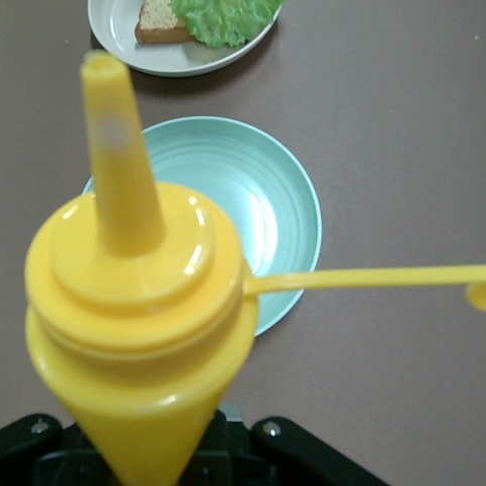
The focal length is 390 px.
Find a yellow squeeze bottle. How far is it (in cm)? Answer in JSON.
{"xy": [143, 316], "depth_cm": 6.4}
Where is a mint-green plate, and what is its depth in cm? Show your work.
Pixel: (221, 157)
Edges: (176, 119), (317, 256)
Size in the image = √((317 - 176)² + (256 - 119)²) = 197 px
Physical size ≈ 16.6 cm
Distance from the camera = focal length × physical size / size in the image = 390 × 16.6 / 197 = 32.9 cm
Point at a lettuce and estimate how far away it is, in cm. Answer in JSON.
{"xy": [219, 22], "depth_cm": 36.8}
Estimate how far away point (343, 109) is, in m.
0.356
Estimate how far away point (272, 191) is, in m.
0.330
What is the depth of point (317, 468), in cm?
9.4
